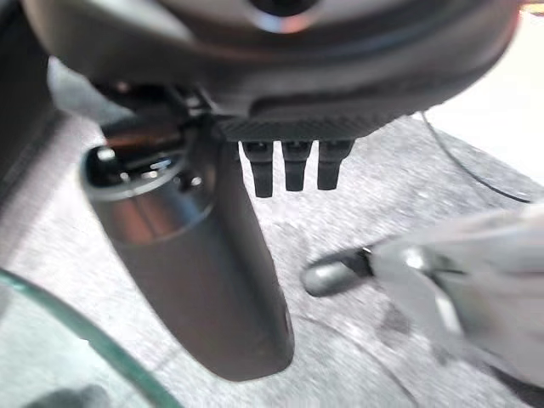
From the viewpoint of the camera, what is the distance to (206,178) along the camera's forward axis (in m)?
0.061

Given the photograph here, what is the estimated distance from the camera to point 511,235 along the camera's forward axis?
0.297 ft

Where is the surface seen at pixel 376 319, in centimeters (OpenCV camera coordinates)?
(18.1, 18.5, 43.7)

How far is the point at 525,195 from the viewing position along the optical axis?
17.92 inches

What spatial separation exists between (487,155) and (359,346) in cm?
43.3

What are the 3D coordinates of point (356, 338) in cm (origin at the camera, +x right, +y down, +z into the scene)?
(14.5, 21.6, 43.3)

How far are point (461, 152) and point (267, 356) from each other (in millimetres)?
575

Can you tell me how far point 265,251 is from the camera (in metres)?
0.089

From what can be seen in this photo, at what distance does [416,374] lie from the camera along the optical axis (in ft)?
1.334

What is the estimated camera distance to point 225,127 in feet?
0.217

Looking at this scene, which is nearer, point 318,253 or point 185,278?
point 185,278

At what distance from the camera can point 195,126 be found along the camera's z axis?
62mm

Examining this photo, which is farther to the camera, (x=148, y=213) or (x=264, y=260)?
(x=264, y=260)

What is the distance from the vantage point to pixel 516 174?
1.543ft

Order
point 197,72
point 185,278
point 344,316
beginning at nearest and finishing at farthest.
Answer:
1. point 197,72
2. point 185,278
3. point 344,316

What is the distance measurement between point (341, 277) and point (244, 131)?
0.429 metres

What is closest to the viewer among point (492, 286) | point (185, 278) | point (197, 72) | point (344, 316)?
point (197, 72)

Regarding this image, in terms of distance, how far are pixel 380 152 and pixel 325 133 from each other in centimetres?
50.3

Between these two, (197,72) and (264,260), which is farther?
(264,260)

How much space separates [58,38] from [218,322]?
77 millimetres

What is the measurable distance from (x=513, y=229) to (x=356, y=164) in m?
0.444

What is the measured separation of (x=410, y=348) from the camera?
0.419 meters

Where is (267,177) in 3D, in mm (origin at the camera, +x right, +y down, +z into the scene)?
(-2, -21, 155)
